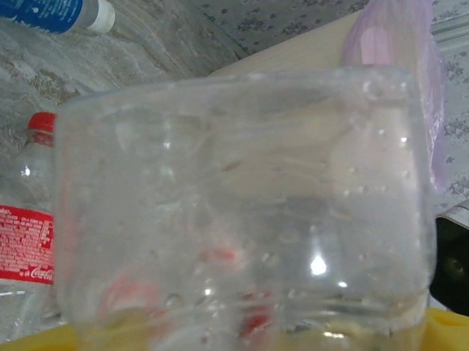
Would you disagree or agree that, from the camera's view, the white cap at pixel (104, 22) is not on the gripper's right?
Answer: agree
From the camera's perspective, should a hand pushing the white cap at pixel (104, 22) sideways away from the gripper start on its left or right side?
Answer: right
